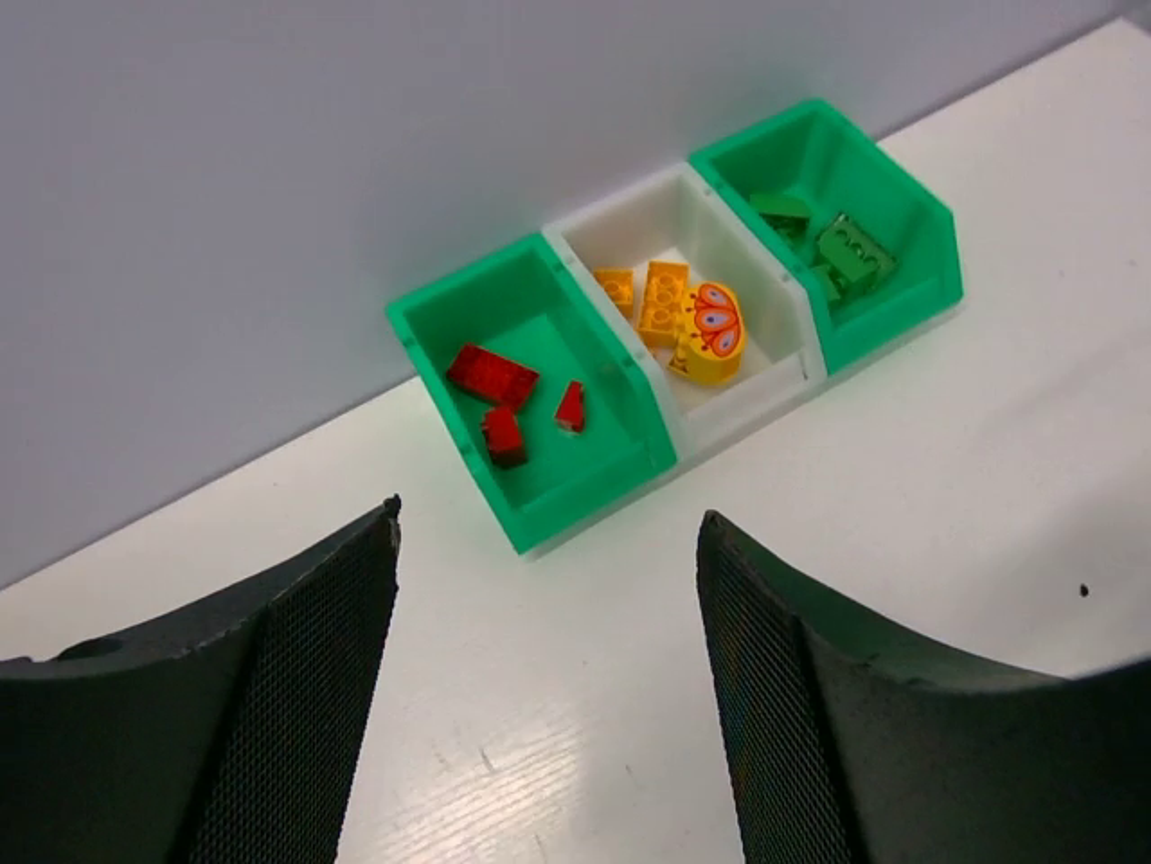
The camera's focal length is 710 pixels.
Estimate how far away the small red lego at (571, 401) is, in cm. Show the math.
True size ≈ 3.6 cm
Opposite edges: (571, 382), (571, 431)
Size in pixels = 431 - 382 = 49 px
Depth = focal length * true size / size in pixels = 710 * 3.6 / 49 = 52.2 cm
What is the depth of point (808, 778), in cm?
7.8
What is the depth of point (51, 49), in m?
0.27
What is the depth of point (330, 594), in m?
0.11
